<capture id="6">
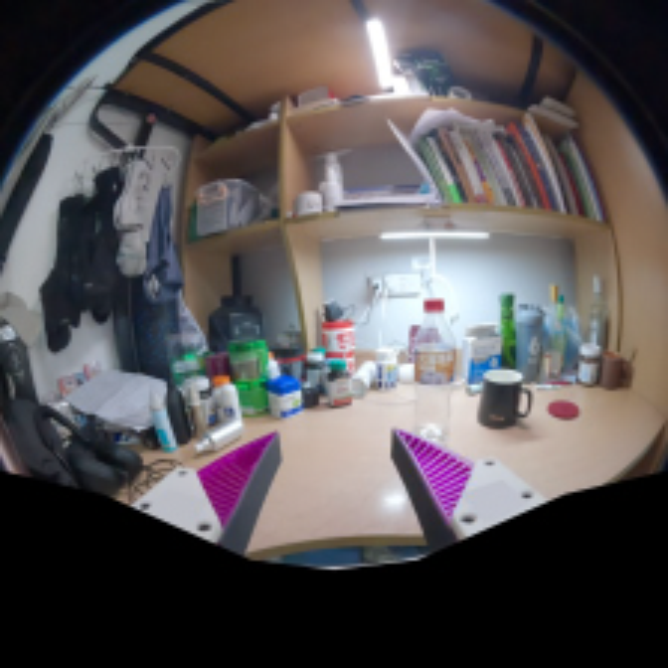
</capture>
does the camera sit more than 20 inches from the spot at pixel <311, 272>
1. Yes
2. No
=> 1
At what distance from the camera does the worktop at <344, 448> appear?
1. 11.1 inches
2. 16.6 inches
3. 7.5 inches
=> 2
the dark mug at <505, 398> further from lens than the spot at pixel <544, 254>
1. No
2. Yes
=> 1
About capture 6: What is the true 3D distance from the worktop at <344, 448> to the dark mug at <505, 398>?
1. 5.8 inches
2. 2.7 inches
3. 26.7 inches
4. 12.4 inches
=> 4
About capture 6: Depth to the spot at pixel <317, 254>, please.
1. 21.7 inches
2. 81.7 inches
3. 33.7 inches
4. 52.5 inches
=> 3
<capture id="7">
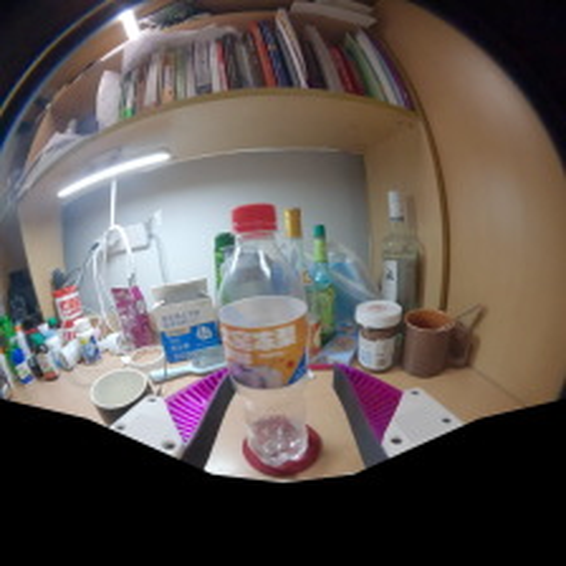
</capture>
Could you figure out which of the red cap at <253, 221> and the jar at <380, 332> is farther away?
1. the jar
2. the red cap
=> 1
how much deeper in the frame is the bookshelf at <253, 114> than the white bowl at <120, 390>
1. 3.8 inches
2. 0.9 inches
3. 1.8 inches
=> 1
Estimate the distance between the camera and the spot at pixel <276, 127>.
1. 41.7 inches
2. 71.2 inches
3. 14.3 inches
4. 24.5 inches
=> 3
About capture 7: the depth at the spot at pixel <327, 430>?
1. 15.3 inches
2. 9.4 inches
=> 2
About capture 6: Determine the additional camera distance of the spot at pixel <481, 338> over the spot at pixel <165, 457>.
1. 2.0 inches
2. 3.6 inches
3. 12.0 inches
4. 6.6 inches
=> 3
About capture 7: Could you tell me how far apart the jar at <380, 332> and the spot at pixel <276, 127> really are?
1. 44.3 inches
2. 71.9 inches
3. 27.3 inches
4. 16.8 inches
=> 4
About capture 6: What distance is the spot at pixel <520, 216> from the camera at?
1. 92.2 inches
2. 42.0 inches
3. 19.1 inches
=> 3
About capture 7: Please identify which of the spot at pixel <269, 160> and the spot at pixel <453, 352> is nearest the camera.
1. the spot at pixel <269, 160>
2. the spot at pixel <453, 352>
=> 2
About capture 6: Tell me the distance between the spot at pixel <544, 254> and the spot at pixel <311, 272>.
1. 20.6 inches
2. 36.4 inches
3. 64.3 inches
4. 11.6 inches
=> 2
